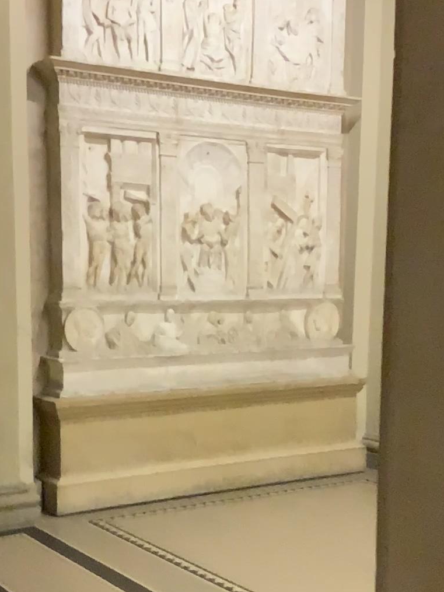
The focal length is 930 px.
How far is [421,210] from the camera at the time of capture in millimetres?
2036

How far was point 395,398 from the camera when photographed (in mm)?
2077

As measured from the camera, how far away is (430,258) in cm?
201

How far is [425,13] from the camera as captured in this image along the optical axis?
6.65ft

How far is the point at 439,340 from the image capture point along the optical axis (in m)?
1.98
